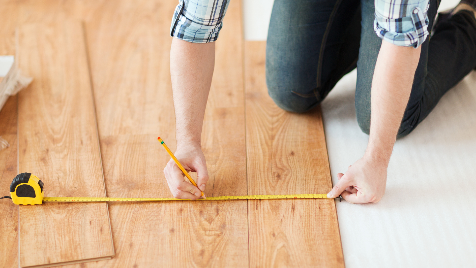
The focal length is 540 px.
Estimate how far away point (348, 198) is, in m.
1.130
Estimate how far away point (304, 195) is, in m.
1.149
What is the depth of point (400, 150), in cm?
126.3
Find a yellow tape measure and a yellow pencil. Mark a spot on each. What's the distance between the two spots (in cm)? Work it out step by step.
Yellow tape measure: at (35, 194), depth ≈ 111.6 cm
Yellow pencil: at (180, 165), depth ≈ 108.3 cm
Gap in the image plane ≈ 31.2 cm
Depth gap = 111.6 - 108.3 = 3.3 cm
Total distance = sqrt(gap in the image plane^2 + depth gap^2) = sqrt(31.2^2 + 3.3^2) = 31.4 cm
